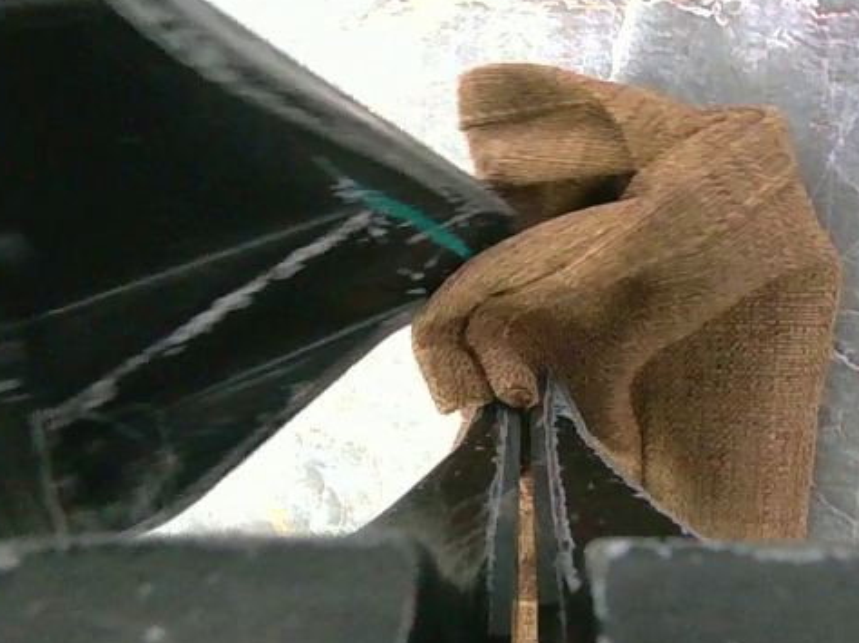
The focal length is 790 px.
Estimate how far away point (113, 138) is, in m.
0.07
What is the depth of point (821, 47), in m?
0.14
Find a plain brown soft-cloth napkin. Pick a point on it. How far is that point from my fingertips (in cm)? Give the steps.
Where the fingertips would meet: at (529, 397), depth ~ 15.0 cm
Plain brown soft-cloth napkin: at (656, 296), depth ~ 13.1 cm
Forward = object depth - fingertip depth = 13.1 - 15.0 = -1.9 cm
Right of the fingertips ~ 2.1 cm
Down from the fingertips ~ -1.9 cm
Straight-line distance = sqrt(forward**2 + right**2 + down**2) = sqrt((-1.9)**2 + 2.1**2 + (-1.9)**2) = 3.4 cm
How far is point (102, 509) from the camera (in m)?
0.09
